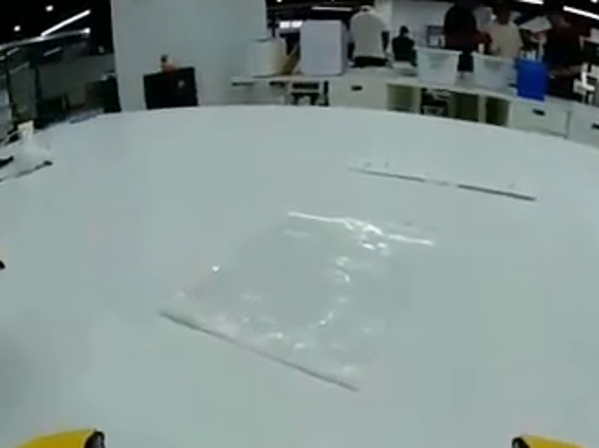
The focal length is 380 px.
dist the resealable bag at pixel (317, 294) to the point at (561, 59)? 3.574m
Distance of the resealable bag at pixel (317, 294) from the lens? 0.316m
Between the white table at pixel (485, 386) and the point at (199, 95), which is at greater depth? the point at (199, 95)
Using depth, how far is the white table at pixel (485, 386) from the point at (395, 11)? 6.367m
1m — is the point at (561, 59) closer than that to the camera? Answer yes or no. no
